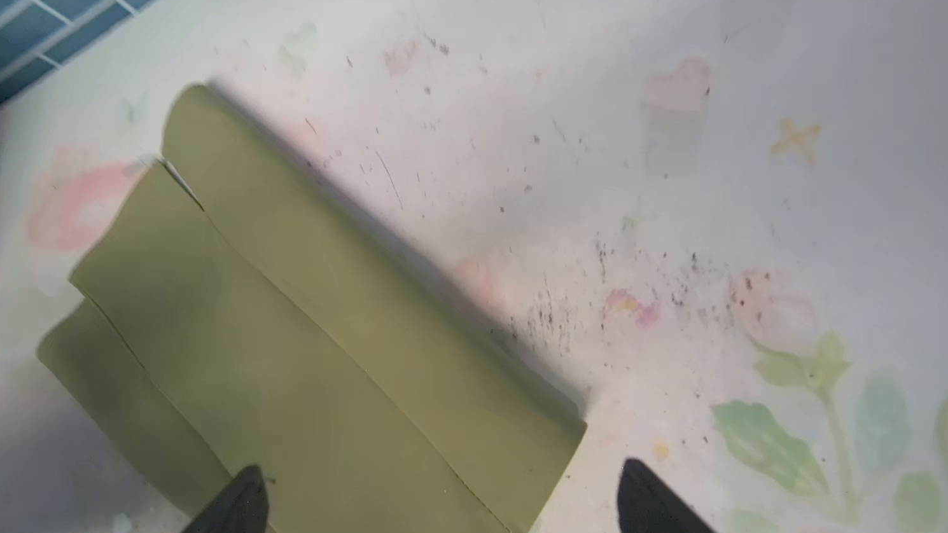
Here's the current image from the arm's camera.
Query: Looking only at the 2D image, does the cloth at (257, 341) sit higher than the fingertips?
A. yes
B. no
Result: A.
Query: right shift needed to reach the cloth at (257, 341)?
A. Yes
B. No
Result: B.
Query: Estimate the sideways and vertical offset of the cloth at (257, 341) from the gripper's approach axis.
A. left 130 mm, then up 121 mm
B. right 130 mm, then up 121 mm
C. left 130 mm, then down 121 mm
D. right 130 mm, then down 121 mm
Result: C.
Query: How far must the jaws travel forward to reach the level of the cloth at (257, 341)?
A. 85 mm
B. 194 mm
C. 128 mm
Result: B.
